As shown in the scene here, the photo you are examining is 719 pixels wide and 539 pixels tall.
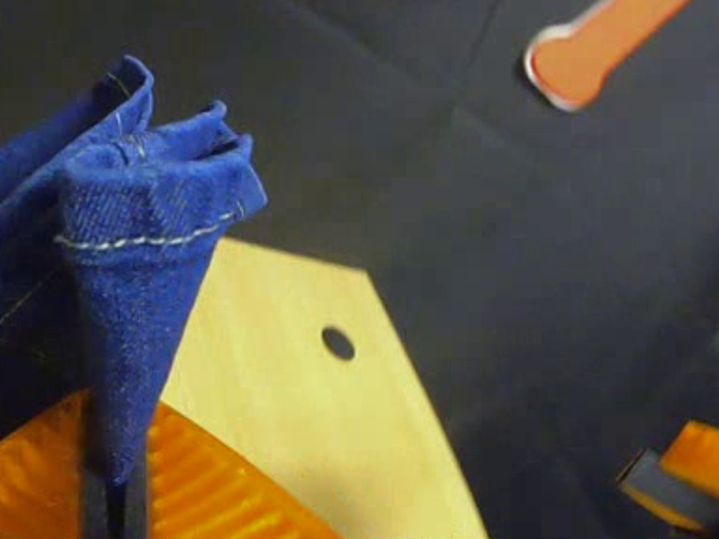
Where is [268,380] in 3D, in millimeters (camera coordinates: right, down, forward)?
(-89, 135, 631)

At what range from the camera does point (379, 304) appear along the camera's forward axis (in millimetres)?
927

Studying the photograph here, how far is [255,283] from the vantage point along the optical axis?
2.384 feet

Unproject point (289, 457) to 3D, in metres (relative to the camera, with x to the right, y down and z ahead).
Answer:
(-0.055, 0.214, 0.580)

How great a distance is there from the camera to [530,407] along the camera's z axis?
2.829 ft

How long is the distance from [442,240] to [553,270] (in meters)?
0.159

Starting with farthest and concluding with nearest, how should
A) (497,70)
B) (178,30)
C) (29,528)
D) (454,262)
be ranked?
(454,262) → (497,70) → (178,30) → (29,528)

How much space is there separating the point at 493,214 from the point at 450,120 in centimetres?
23.8

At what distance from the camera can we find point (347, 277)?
2.979ft

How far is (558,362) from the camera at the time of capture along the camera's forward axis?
2.638ft

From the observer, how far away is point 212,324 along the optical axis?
61.9 centimetres

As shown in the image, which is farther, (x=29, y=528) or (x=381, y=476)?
(x=381, y=476)

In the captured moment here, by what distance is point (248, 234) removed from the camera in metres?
0.720

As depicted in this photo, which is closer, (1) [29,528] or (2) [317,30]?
(1) [29,528]

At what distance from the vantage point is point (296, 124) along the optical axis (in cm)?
50.9

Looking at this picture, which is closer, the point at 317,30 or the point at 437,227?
the point at 317,30

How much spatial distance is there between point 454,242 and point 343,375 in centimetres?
24.1

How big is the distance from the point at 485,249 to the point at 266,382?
0.364 metres

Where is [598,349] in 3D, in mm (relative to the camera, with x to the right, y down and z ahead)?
(330, 132, 763)

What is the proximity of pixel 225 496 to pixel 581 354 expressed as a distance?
758mm

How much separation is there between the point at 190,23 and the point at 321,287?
519mm

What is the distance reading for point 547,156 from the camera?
0.663 meters

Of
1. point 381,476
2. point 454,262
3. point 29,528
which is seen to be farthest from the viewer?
point 454,262
